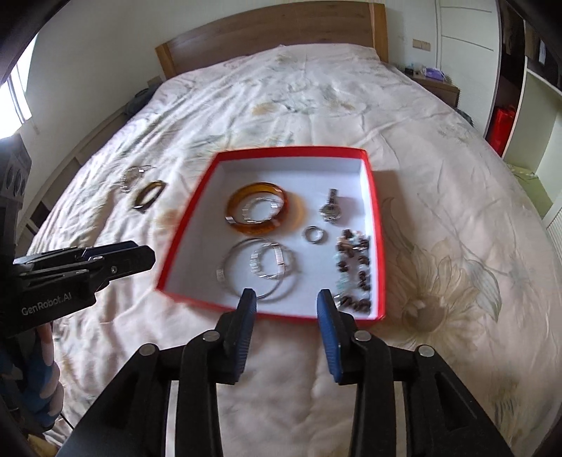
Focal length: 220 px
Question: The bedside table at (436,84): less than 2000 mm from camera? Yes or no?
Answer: yes

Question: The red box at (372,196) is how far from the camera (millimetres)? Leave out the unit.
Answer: 206

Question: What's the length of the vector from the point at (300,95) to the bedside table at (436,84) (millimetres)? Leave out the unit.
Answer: 1294

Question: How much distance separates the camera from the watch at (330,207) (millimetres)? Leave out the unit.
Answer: 241

